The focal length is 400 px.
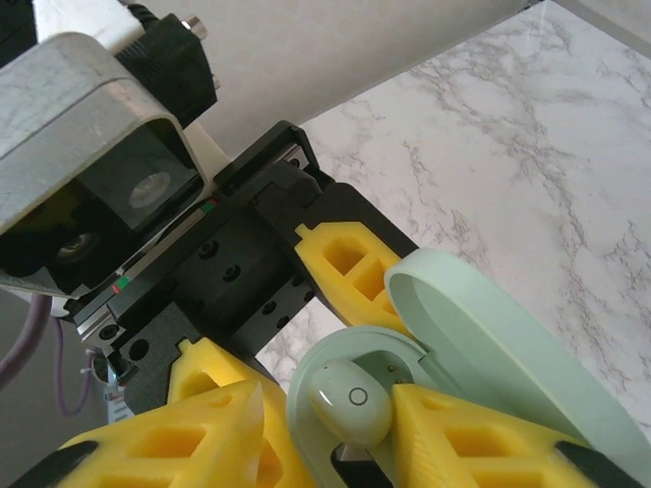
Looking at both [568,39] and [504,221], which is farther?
[568,39]

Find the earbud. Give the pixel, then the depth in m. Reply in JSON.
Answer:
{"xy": [351, 401], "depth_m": 0.087}

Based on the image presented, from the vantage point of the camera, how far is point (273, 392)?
108 millimetres

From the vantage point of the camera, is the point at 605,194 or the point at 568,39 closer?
the point at 605,194

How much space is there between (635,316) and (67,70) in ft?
1.558

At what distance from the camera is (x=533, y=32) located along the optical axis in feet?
2.034

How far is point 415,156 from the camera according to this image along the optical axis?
22.17 inches

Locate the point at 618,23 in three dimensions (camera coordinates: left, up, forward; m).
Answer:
(-0.427, 0.326, 0.581)

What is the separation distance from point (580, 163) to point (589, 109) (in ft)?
0.301

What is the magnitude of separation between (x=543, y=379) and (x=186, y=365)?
0.087 metres

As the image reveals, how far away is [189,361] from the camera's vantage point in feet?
0.361

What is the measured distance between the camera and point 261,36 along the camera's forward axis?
599mm

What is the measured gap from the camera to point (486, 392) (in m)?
0.087

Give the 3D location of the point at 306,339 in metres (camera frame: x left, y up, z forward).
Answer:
(0.022, -0.108, 0.473)

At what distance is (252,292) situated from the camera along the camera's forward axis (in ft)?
0.494

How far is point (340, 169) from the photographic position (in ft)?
1.946

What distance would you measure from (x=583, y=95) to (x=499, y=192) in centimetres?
19.2

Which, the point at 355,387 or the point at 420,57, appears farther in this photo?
the point at 420,57
